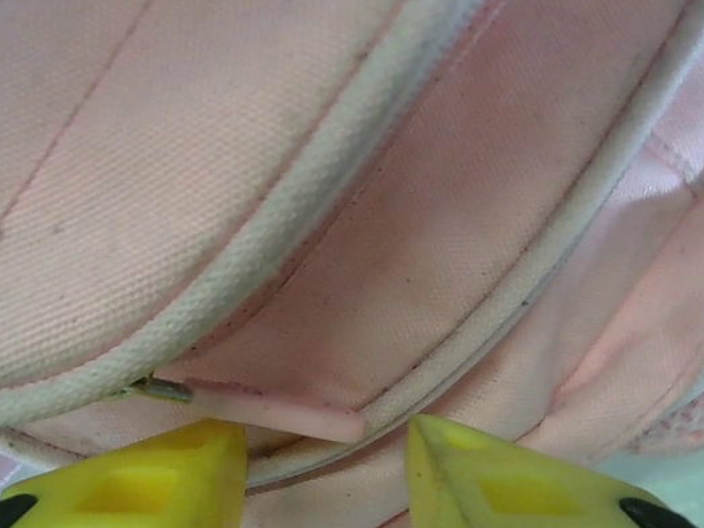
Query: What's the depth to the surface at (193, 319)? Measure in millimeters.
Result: 60 mm.
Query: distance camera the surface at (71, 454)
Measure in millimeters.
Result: 89 mm.
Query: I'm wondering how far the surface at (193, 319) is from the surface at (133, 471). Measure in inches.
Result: 1 in.
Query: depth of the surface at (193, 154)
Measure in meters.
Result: 0.06 m.
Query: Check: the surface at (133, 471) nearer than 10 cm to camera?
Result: Yes.
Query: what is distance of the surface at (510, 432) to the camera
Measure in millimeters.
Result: 112 mm.
